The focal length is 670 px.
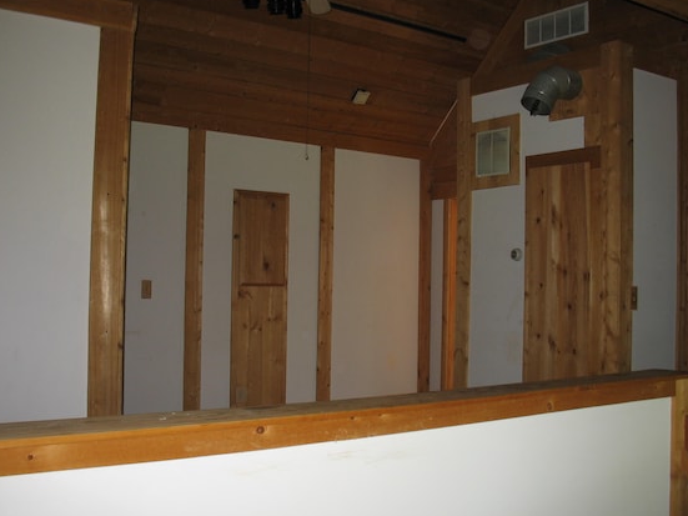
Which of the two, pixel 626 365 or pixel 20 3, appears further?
pixel 626 365

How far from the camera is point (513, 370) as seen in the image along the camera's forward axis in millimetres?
4450

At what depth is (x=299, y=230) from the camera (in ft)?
18.7

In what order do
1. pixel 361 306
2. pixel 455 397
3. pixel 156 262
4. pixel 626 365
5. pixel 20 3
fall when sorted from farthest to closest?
pixel 361 306 → pixel 156 262 → pixel 626 365 → pixel 20 3 → pixel 455 397

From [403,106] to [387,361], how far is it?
2307mm

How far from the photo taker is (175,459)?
59.9 inches

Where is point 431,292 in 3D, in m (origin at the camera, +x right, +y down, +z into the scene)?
(0.84, 0.34, 6.49)

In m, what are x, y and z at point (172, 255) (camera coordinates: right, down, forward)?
(-1.29, -0.02, 5.03)

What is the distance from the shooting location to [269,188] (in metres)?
5.52

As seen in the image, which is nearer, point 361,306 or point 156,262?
point 156,262

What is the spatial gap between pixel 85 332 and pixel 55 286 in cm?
25

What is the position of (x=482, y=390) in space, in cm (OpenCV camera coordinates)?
(44, 42, 212)

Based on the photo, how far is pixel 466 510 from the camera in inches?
80.2

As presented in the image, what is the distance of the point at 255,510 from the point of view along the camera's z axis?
5.38 feet

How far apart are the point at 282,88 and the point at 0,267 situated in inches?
116

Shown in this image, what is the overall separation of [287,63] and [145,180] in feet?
4.56

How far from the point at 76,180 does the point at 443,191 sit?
398cm

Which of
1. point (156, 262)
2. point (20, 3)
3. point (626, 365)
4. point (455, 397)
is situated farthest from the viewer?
point (156, 262)

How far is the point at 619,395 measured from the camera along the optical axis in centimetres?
241

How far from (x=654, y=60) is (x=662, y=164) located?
0.80 metres

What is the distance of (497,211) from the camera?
4605mm

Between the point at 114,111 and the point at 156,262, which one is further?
the point at 156,262

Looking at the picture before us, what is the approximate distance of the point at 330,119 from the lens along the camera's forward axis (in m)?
5.74
